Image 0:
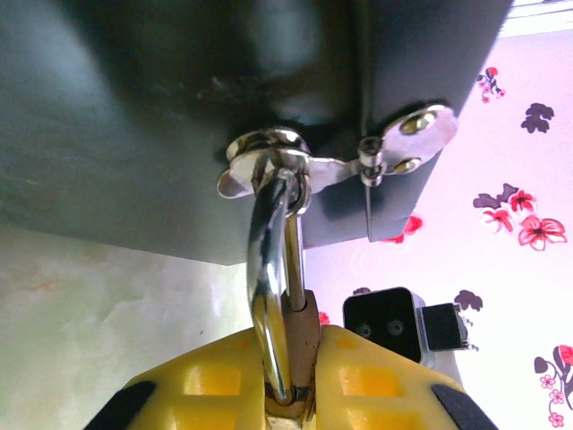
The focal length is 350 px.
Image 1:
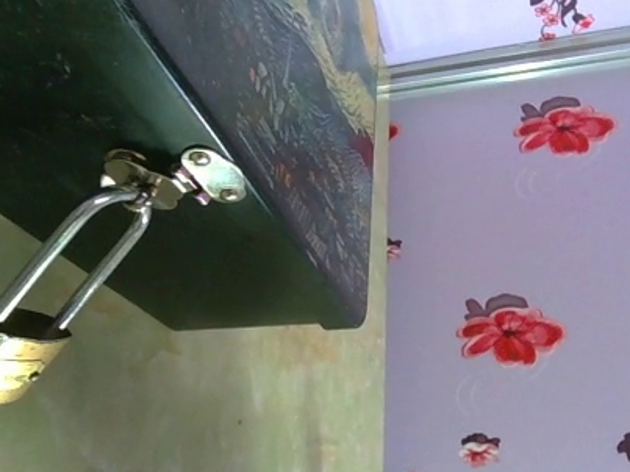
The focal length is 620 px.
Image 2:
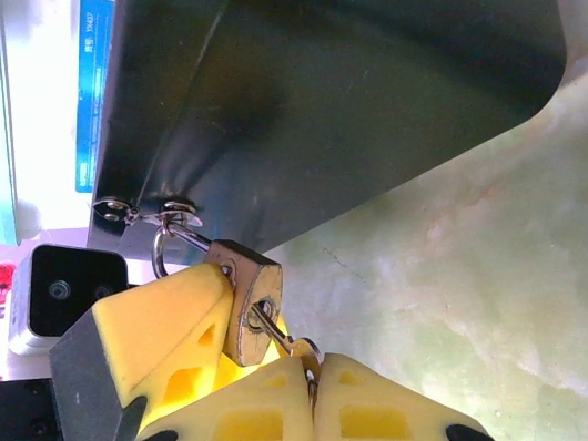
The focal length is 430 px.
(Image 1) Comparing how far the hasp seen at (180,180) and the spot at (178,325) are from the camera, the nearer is the hasp seen at (180,180).
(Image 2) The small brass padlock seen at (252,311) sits 0.117 meters from the camera.
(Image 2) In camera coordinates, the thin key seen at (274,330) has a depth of 0.122 meters.
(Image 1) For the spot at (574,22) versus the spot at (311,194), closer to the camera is the spot at (311,194).
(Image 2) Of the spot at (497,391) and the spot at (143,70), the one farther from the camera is the spot at (497,391).
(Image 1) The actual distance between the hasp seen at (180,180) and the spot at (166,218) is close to 0.028 meters.
